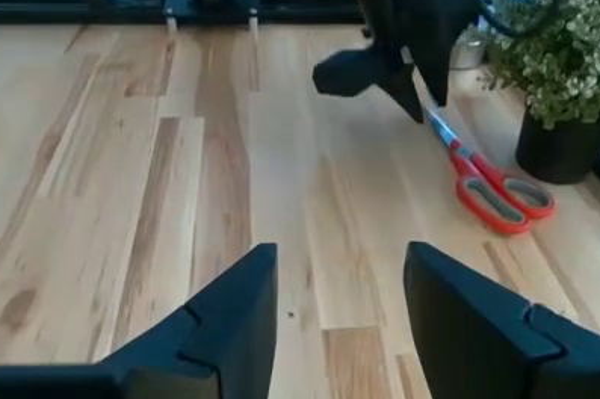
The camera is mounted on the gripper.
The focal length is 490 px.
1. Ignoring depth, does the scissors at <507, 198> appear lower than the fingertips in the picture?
no
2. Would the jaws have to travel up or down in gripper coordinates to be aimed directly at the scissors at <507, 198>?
down
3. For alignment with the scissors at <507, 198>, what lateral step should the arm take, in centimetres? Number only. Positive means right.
16.0
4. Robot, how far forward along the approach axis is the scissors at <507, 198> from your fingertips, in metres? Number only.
0.282
